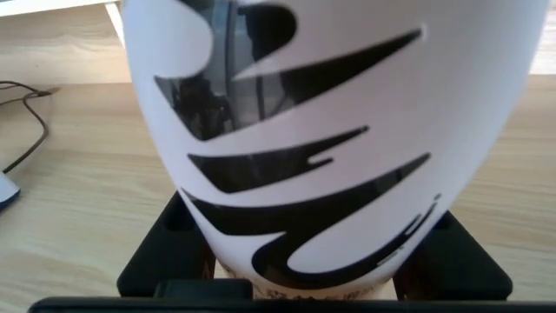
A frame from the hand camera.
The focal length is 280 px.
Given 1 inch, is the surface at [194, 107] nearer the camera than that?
no

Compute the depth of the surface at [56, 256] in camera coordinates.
It's about 9.8 inches away.

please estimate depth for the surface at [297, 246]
Depth: 2.5 inches.

